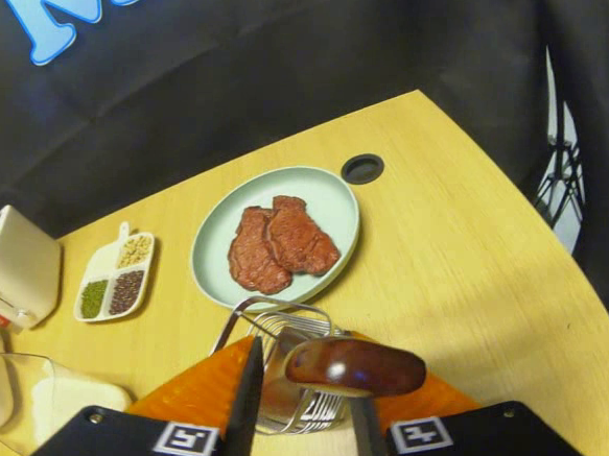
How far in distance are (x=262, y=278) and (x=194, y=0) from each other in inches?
18.42

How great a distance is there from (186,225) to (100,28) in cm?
39.7

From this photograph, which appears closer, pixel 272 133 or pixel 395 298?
pixel 395 298

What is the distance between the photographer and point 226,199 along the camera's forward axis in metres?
0.407

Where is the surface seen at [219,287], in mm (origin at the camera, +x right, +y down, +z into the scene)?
(-88, 72, 336)

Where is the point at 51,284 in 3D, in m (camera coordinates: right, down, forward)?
(-0.424, 0.120, 0.440)

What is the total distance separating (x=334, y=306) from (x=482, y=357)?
14.0 centimetres

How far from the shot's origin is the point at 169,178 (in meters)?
0.609

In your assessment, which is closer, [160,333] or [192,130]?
[160,333]

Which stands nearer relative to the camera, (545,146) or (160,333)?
(160,333)

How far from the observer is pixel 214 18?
0.406m

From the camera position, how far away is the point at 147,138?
53.5 centimetres

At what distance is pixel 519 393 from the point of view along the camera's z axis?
181mm

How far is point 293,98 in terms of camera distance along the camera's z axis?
0.534 metres

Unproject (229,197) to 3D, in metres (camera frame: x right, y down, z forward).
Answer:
(-0.094, -0.042, 0.408)

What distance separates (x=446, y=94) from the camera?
1.841ft

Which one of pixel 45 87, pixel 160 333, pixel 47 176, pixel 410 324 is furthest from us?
pixel 47 176

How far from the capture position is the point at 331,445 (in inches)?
8.27

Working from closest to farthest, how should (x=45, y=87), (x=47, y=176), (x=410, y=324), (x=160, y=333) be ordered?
(x=410, y=324) < (x=160, y=333) < (x=45, y=87) < (x=47, y=176)

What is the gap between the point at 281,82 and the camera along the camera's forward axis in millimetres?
508

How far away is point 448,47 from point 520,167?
0.388 m

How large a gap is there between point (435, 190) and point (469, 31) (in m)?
0.412

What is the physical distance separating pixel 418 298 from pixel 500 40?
1.846ft
